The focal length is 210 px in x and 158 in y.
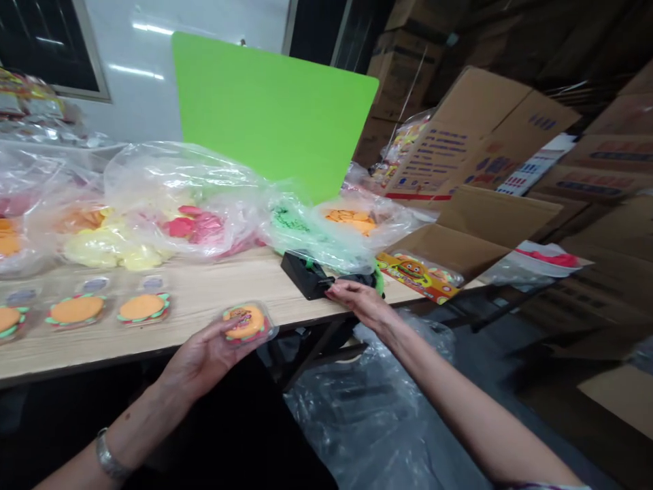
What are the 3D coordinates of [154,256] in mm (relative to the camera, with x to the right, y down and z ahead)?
(-392, 35, 414)

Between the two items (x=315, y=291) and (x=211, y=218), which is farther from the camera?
(x=211, y=218)

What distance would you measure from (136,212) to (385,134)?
7.921 ft

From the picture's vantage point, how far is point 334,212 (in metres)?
0.86

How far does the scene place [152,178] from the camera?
1.271ft

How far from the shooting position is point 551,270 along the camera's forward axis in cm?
89.8

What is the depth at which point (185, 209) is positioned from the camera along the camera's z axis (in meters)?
0.53

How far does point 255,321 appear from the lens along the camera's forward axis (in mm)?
285

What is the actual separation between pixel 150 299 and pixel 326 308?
12.64 inches

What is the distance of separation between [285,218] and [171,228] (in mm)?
366

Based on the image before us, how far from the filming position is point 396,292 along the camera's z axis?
21.93 inches

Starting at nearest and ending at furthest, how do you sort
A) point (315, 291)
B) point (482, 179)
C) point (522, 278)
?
point (315, 291), point (522, 278), point (482, 179)

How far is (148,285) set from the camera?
362 mm

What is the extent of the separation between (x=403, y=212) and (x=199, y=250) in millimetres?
643

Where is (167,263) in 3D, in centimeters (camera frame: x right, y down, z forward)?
(-36.6, 5.7, 42.6)

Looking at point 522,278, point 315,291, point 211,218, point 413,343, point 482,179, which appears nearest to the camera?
point 413,343

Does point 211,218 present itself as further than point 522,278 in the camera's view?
No

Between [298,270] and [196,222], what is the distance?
340 mm

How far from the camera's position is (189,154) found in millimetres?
338

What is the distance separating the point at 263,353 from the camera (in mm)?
939

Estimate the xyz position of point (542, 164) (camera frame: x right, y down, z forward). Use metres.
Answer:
(1.469, -0.754, 1.836)

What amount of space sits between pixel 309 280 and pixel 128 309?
1.072 ft

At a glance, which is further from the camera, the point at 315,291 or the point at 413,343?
the point at 315,291
